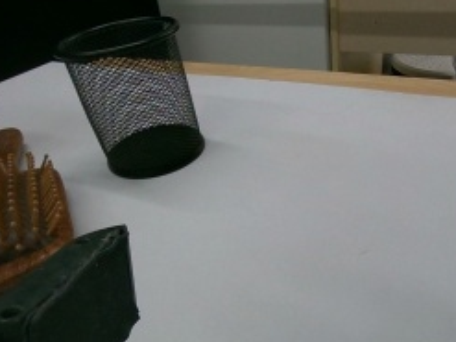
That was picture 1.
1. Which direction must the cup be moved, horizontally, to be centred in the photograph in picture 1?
Right.
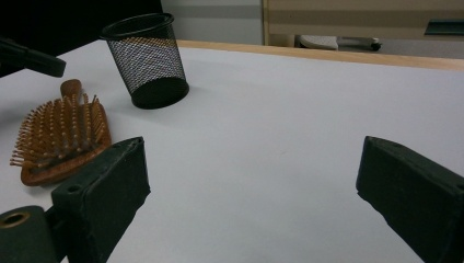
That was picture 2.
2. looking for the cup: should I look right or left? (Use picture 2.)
Left.
